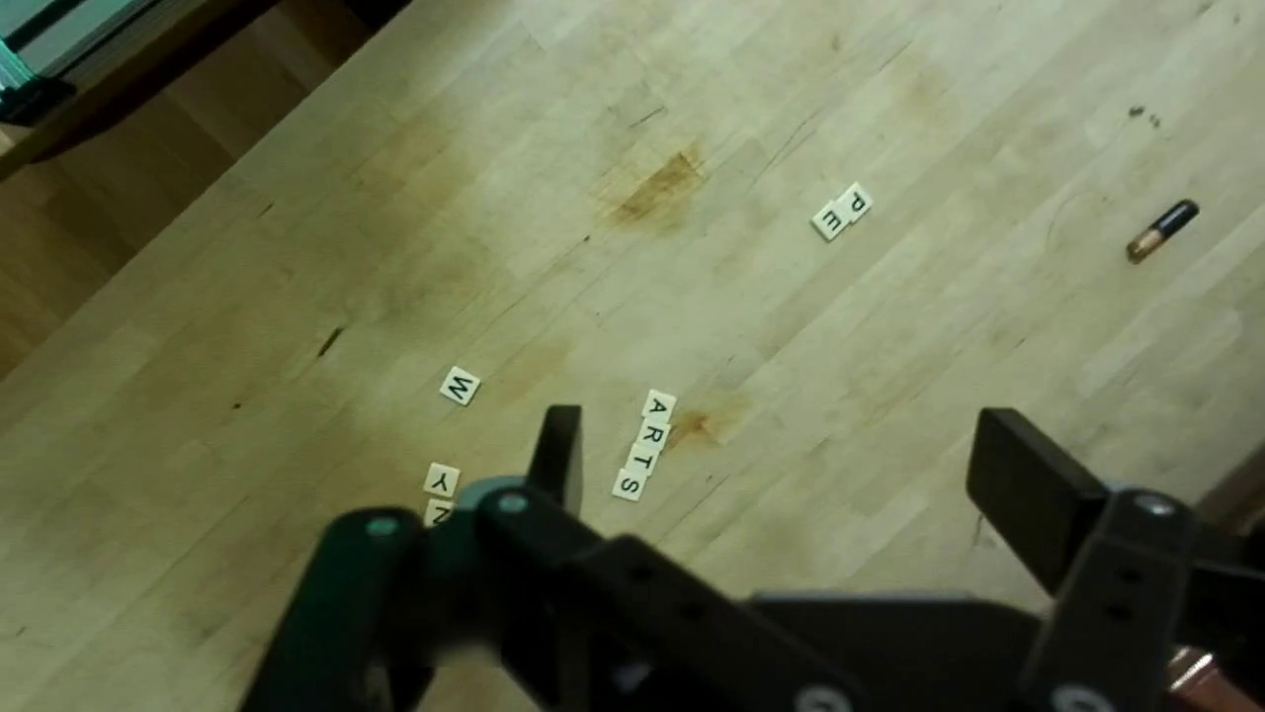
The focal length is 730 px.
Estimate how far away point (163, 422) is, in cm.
42.7
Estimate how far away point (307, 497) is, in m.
0.448
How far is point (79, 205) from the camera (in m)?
1.197
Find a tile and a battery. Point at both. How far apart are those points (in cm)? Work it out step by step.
Tile: at (658, 406), depth ≈ 46.8 cm
Battery: at (1162, 231), depth ≈ 49.5 cm
Difference across the image ≈ 36.3 cm
Depth difference = 49.5 − 46.8 = 2.7 cm
Total distance = √(difference across the image² + depth difference²) = √(36.3² + 2.7²) = 36.4 cm
